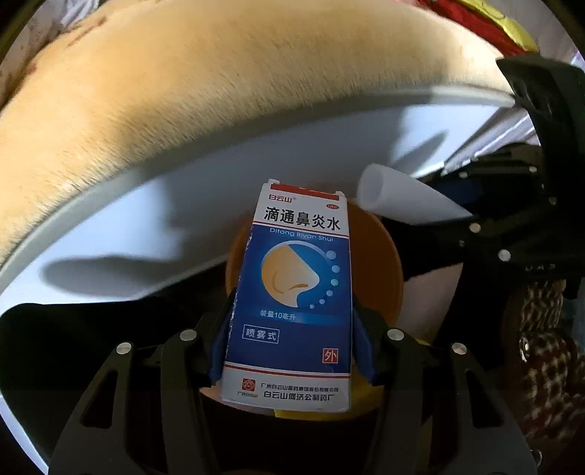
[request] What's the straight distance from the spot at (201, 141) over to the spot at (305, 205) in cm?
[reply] approximately 6.4 centimeters
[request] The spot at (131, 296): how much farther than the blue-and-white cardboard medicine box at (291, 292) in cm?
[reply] approximately 25.7 centimeters
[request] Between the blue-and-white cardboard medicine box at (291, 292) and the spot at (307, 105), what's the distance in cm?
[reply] approximately 10.0 centimeters
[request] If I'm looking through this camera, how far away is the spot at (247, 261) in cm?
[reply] approximately 10.0 centimeters
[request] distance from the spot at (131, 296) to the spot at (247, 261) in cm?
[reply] approximately 39.9 centimeters
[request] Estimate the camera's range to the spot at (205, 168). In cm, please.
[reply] approximately 16.5 centimeters
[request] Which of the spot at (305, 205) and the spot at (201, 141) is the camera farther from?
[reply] the spot at (305, 205)
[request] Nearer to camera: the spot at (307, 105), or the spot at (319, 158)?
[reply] the spot at (307, 105)
